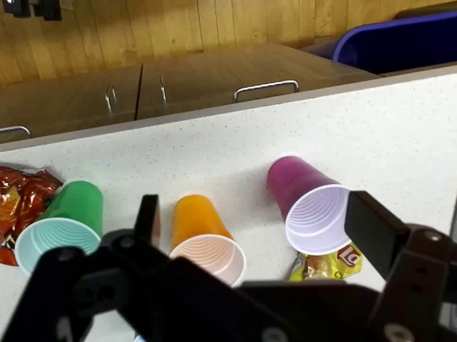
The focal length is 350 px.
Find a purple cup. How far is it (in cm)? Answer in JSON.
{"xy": [300, 193], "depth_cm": 37.2}
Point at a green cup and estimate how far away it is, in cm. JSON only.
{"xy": [67, 233], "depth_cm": 40.5}
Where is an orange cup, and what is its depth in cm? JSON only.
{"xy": [209, 233], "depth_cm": 36.7}
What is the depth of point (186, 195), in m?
0.481
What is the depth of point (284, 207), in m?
0.393
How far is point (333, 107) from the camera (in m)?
0.442
